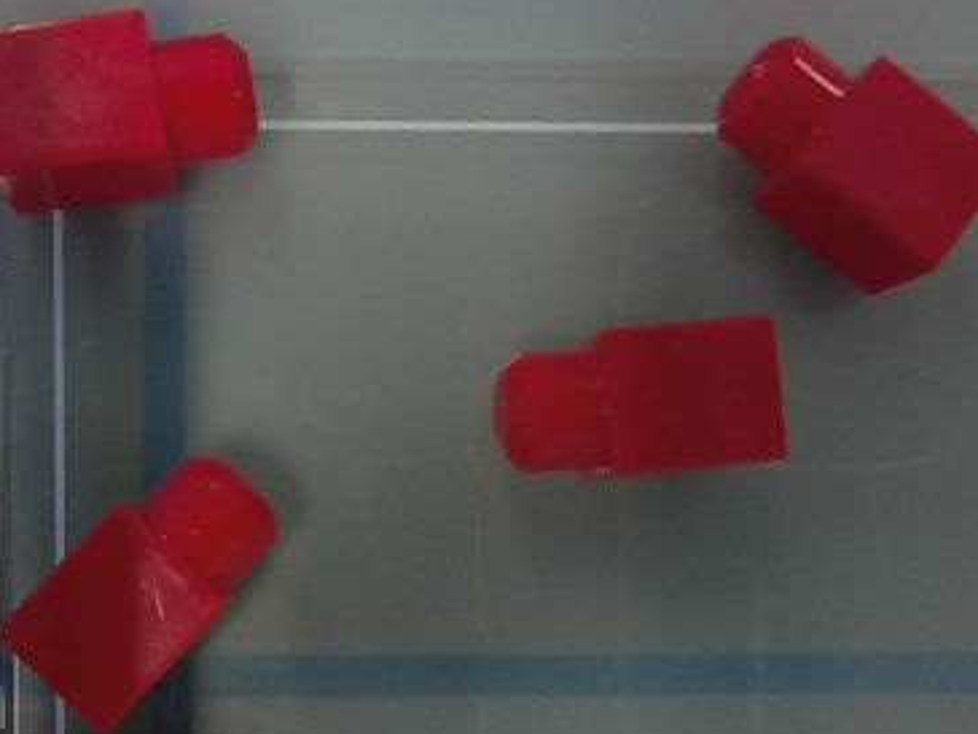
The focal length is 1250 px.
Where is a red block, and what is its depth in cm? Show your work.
Position in the image: (879, 170)
Edges: (745, 72), (957, 237)
Apparent size = sqrt((957 - 745)^2 + (237 - 72)^2) = 269 px
Actual size: about 5.7 cm
Distance = focal length * actual size / apparent size = 1250 * 5.7 / 269 = 26.5 cm
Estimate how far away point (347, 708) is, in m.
0.289
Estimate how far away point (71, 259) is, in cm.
28.9
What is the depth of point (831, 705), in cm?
29.4
